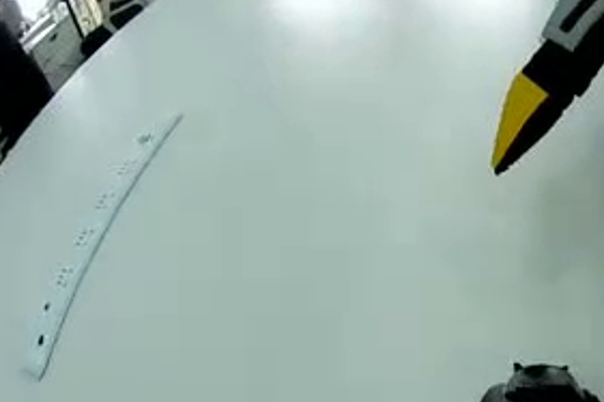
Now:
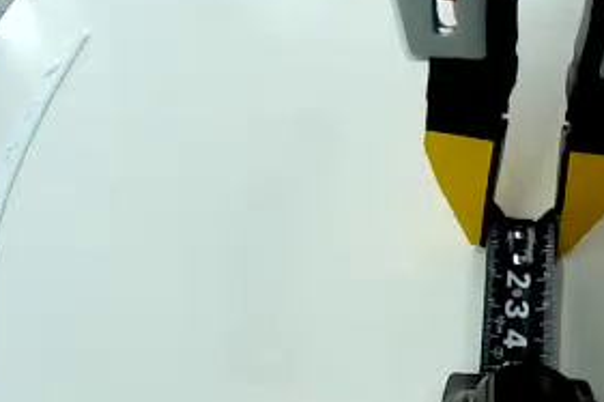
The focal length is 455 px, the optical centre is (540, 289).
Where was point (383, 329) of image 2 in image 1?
[447, 366]
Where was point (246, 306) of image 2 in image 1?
[341, 345]
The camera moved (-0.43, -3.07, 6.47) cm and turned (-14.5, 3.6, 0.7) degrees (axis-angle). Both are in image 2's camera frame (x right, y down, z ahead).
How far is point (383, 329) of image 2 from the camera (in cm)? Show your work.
Same point in image 1: (447, 366)
Lens distortion: too large to triangulate
Depth by eye: about 15.1 cm
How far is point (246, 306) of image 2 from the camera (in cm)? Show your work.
Same point in image 1: (341, 345)
Lens distortion: too large to triangulate
Depth by eye: about 14.8 cm
